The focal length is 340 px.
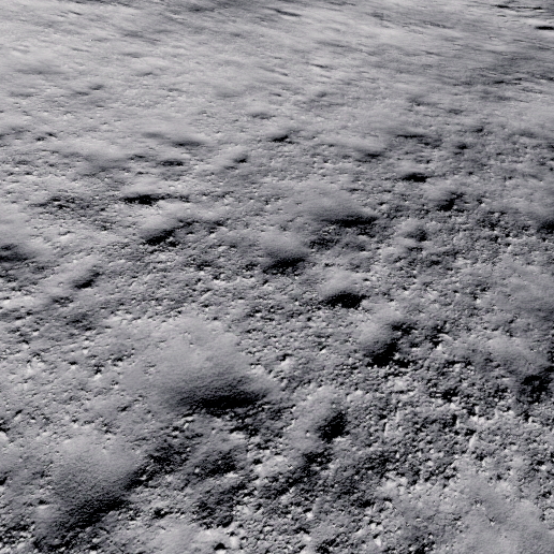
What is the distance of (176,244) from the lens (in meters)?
5.91

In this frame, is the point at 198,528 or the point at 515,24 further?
the point at 515,24

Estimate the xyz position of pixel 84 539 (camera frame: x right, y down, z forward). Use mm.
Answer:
(-1860, 2547, 3311)

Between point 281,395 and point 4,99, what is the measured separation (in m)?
8.64

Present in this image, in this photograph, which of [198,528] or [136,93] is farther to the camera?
[136,93]

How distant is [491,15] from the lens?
17132 mm

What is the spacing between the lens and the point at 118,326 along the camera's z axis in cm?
482

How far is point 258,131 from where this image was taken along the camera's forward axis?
8.43m

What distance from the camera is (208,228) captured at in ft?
20.4

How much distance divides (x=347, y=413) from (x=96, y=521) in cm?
291

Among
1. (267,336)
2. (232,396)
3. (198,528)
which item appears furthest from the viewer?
(267,336)

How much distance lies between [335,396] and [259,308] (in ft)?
5.55

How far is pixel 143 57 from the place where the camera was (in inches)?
387

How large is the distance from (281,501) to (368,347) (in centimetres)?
230

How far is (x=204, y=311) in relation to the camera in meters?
5.09

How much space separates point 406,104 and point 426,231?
18.1 feet

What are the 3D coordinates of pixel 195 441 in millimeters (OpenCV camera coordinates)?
(-930, 1910, 3940)

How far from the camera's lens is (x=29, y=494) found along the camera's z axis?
11.5 ft

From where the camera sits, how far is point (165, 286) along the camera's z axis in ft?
17.5

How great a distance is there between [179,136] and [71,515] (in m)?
7.05

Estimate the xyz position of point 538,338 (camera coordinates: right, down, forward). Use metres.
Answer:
(4.14, 0.98, 5.22)

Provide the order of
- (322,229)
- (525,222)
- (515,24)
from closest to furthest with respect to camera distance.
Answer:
(322,229)
(525,222)
(515,24)
